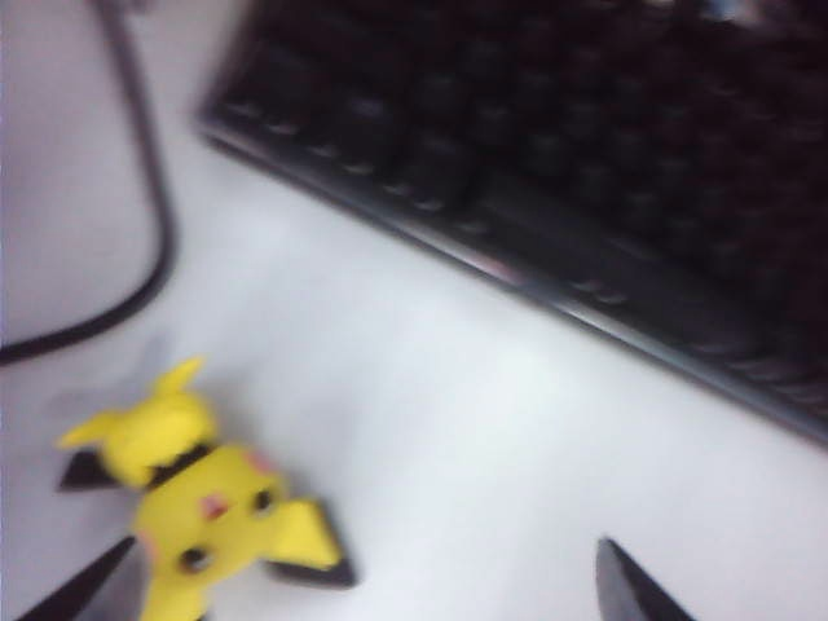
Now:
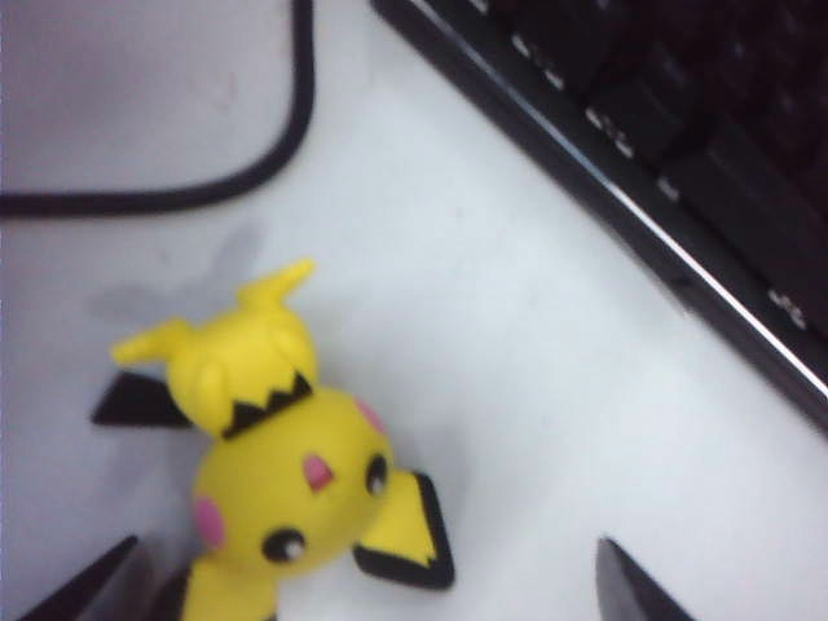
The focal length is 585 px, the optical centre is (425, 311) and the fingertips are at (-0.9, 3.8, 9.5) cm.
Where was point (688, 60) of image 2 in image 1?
[459, 134]
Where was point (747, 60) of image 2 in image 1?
[499, 120]
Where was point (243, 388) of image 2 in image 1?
[152, 455]
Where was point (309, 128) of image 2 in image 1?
[181, 249]
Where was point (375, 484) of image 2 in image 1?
[260, 510]
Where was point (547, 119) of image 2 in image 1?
[357, 200]
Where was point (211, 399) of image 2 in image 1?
[131, 465]
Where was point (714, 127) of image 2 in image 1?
[484, 178]
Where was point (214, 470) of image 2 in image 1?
[141, 513]
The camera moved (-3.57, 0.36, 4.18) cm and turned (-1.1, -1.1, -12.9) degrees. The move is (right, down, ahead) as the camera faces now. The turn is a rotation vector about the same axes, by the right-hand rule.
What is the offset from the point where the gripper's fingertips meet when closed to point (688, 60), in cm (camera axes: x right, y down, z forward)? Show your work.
Same point in image 1: (459, 134)
Lens distortion: small
Corrected for the turn = (459, 134) rotated by (1.1, 1.1, 12.9) degrees = (511, 135)
Shift in x = 511 - 688 = -177 px
Pixels from centre = 511 - 425 = 86 px
Depth = (focal length * move right - pixels from centre * move ahead) / shift = (585 * (-3.57) - 86 * 4.18) / (-177) = (-2088.45 - 359.48) / (-177) = -2447.93 / (-177) = 13.8 cm
Right of the camera = (x - centre x) * depth / focal length = (688 - 425) * 13.8 / 585 = 6.2 cm
Down from the camera = (y - centre y) * depth / focal length = (60 - 311) * 13.8 / 585 = -5.9 cm
From the fingertips = (right, down, depth) - fingertips = (6.2, -5.9, 13.8) - (-0.9, 3.8, 9.5) = (7.1, -9.7, 4.3) cm
Between the fingers? no
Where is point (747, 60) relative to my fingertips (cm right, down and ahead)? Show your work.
Same point in image 1: (499, 120)
Lens distortion: small
Corrected for the turn = (499, 120) rotated by (1.1, 1.1, 12.9) degrees = (553, 130)
Shift in x = 553 - 747 = -194 px
Pixels from centre = 553 - 425 = 128 px
Depth = (focal length * move right - pixels from centre * move ahead) / shift = (585 * (-3.57) - 128 * 4.18) / (-194) = (-2088.45 - 535.04) / (-194) = -2623.49 / (-194) = 13.5 cm
Right of the camera = (x - centre x) * depth / focal length = (747 - 425) * 13.5 / 585 = 7.4 cm
Down from the camera = (y - centre y) * depth / focal length = (60 - 311) * 13.5 / 585 = -5.8 cm
From the fingertips = (right, down, depth) - fingertips = (7.4, -5.8, 13.5) - (-0.9, 3.8, 9.5) = (8.3, -9.6, 4.0) cm
Between the fingers? no
